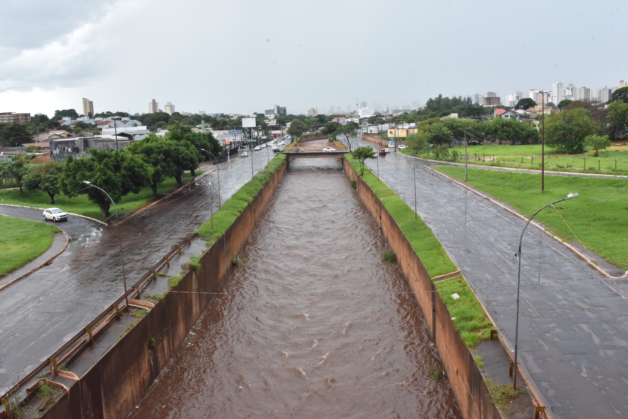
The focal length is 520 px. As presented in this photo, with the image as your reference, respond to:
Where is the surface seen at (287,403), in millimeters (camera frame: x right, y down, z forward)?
(-832, 6143, 16303)

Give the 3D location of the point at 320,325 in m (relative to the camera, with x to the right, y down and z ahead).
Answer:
(0.25, 4.82, 21.40)

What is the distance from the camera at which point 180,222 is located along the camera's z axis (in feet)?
112

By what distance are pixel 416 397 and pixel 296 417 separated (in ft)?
12.7

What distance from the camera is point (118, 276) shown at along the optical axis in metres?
22.1

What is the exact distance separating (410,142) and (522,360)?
63.5 m

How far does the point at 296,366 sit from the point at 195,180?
41.7 m

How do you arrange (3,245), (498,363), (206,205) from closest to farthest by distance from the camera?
(498,363)
(3,245)
(206,205)

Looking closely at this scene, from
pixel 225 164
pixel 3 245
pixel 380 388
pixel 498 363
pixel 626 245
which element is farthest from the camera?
pixel 225 164

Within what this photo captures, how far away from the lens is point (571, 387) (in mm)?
12581

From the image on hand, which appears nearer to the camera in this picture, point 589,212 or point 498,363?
point 498,363

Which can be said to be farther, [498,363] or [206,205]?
[206,205]

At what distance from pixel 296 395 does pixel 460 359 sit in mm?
5360

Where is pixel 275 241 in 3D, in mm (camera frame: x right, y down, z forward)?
(-2609, 2195, 34841)

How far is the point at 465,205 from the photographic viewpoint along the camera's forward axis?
35116mm

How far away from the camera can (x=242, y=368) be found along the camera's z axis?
18.4 m

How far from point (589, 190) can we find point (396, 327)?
22.1 m

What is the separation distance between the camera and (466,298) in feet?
57.9

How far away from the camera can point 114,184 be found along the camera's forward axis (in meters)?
34.2

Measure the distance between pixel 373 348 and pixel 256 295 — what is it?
7415 millimetres

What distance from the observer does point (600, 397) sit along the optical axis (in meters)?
12.1

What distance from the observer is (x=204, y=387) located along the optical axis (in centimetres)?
1730

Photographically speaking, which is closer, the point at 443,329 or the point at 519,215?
the point at 443,329
